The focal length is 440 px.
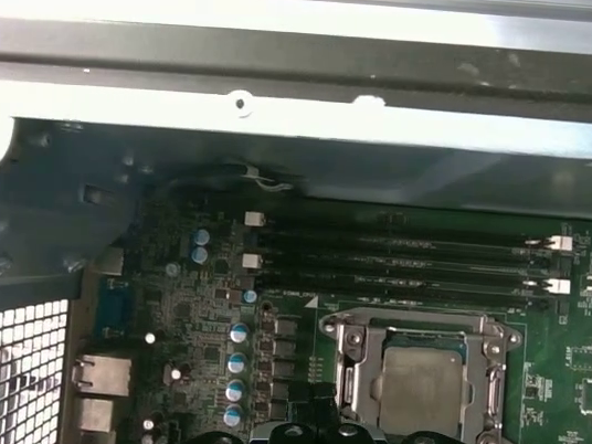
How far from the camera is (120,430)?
0.21 meters

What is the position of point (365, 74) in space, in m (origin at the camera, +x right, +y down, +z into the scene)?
(0.012, -0.026, 0.078)

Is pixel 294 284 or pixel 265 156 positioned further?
pixel 294 284

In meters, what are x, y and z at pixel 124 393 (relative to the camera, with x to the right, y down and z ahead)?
(-0.077, 0.077, 0.191)

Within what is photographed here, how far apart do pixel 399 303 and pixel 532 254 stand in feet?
0.23

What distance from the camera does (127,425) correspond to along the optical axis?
8.39 inches

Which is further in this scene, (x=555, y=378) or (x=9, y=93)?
(x=555, y=378)

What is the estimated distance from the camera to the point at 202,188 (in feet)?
0.70

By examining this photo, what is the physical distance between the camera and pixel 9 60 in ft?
0.26

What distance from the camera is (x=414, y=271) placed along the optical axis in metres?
0.22

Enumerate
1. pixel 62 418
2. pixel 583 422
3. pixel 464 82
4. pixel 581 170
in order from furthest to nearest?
pixel 583 422 > pixel 62 418 > pixel 581 170 > pixel 464 82

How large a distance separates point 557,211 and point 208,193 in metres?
0.17

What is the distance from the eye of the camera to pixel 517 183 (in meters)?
0.16

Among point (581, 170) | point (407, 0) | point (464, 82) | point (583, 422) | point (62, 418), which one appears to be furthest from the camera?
point (407, 0)

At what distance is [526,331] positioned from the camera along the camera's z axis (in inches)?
8.85

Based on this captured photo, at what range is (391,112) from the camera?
3.10 inches

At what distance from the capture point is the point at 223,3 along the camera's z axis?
258 millimetres

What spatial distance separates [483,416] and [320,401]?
0.12 metres

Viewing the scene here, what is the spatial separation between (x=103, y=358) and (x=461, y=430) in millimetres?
174

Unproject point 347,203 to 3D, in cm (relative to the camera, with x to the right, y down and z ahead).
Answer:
(2.6, -0.9, 22.7)

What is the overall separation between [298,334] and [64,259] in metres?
0.12

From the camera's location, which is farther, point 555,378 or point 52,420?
point 555,378

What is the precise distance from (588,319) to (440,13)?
0.19 meters
